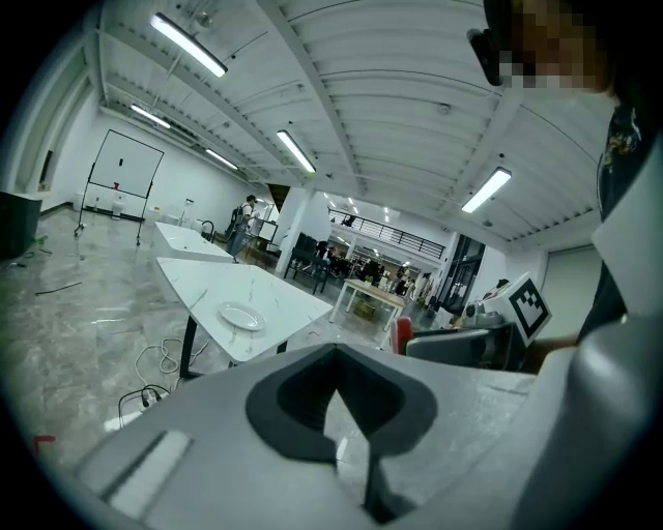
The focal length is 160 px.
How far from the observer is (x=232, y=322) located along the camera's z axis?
1.308 feet

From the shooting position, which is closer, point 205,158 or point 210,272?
point 210,272

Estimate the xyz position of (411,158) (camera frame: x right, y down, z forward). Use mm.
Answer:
(1256, -1710, 2049)

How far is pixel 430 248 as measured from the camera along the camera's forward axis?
5437 mm

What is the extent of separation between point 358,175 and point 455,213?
2.27 m

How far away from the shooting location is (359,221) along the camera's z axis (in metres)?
5.43

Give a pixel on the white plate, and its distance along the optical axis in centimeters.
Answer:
(239, 315), 45.8 centimeters

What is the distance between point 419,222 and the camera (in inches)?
211.61

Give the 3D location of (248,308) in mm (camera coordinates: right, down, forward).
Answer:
(-298, 152, 501)

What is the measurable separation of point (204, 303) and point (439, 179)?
329.9cm

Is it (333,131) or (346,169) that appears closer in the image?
(333,131)

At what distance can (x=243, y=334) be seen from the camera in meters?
0.39

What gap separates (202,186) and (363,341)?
20.386 ft

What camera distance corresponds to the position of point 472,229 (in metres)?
2.74

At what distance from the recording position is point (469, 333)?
12.2cm

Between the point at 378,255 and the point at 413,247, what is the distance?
54.47 inches

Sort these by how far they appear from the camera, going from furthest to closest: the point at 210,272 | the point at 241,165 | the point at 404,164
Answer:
the point at 241,165 → the point at 404,164 → the point at 210,272

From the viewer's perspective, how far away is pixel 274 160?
3.83 meters
